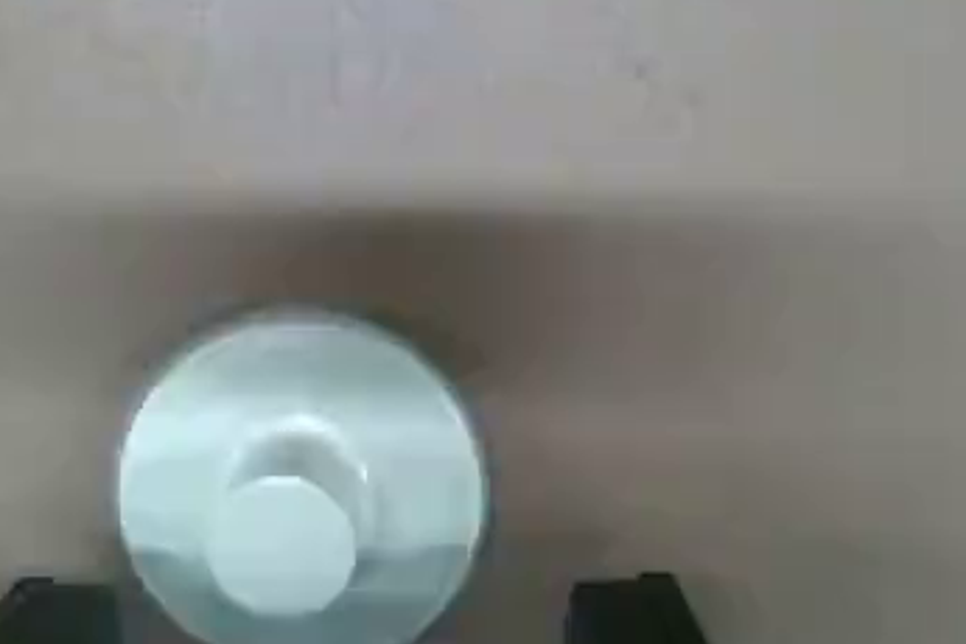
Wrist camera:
<question>Could a parallel gripper set to 10 cm close around the small round silvery-grey metal lid near [295, 469]?</question>
<answer>Yes</answer>
<question>What's the distance from my viewpoint to the small round silvery-grey metal lid near [295, 469] (cm)?</question>
<answer>16.6</answer>
